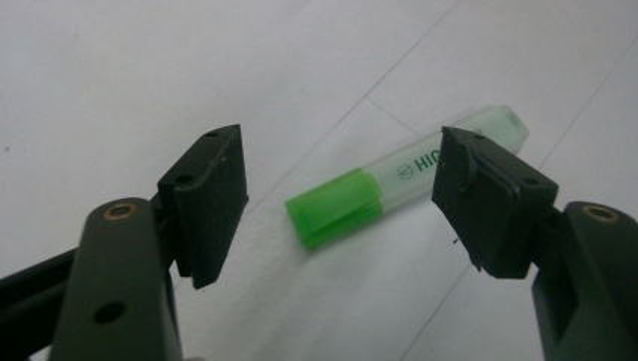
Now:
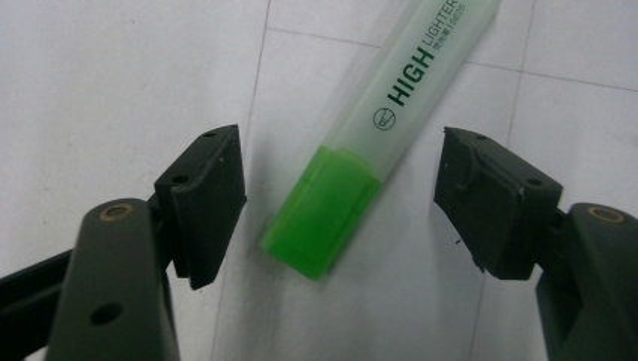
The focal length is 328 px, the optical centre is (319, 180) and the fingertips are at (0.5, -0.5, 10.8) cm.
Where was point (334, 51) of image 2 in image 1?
[396, 129]
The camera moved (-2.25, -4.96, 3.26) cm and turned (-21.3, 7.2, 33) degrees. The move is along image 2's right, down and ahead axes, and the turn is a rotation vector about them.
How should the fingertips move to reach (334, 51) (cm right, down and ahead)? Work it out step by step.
In image 1: (396, 129)
Lens distortion: small
Without the rotation = (396, 129) rotated by (21.3, -7.2, -33) degrees = (281, -30)
Disparity in y = -30 - 51 = -81 px
Pixels from centre = -30 - 180 = -210 px
Depth = (focal length · move down - pixels from centre · move ahead) / disparity = (328 · (-4.96) - (-210) · 3.26) / (-81) = (-1626.88 - (-684.6)) / (-81) = -942.28 / (-81) = 11.6 cm
Right of the camera = (x - centre x) · depth / focal length = (334 - 319) · 11.6 / 328 = 0.5 cm
Down from the camera = (y - centre y) · depth / focal length = (51 - 180) · 11.6 / 328 = -4.6 cm
Offset = (right, down, depth) - fingertips = (0.5, -4.6, 11.6) - (0.5, -0.5, 10.8) = (0.0, -4.1, 0.8) cm
If I closed now, would that point be between the fingertips? no
